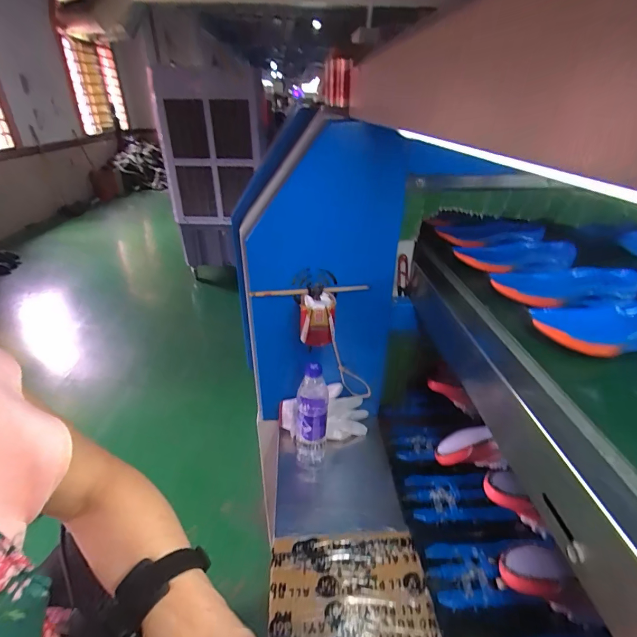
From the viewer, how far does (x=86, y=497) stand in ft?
1.094

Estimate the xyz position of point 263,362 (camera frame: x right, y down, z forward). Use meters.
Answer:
(-0.123, 0.098, 0.825)

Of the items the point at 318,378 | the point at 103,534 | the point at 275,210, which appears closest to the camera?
the point at 103,534

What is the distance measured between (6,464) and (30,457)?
0.011 metres

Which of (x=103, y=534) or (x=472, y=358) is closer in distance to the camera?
(x=103, y=534)

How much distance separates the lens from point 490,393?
0.858 meters

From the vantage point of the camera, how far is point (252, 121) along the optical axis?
101.50 inches

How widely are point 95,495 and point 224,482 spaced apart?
1.799 metres

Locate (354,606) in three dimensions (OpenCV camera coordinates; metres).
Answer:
(0.054, 0.430, 0.554)

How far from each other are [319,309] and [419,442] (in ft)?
1.436

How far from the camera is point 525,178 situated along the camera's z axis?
0.644 metres

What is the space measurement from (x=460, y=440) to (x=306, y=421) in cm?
36.3

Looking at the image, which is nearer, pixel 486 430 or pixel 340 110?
pixel 340 110

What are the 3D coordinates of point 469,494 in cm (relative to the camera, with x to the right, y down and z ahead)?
(30.5, 35.6, 75.0)

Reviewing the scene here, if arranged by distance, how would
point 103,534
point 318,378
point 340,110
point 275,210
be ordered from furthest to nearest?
point 275,210
point 318,378
point 340,110
point 103,534

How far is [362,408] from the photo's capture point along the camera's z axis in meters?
0.845

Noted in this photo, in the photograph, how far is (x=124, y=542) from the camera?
0.322 meters

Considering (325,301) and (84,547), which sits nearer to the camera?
(84,547)

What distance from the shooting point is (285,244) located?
33.64 inches

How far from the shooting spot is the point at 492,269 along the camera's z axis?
66.3cm

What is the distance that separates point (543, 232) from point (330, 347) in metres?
0.502

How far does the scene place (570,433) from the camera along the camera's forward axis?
36.2cm

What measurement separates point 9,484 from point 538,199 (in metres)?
0.813
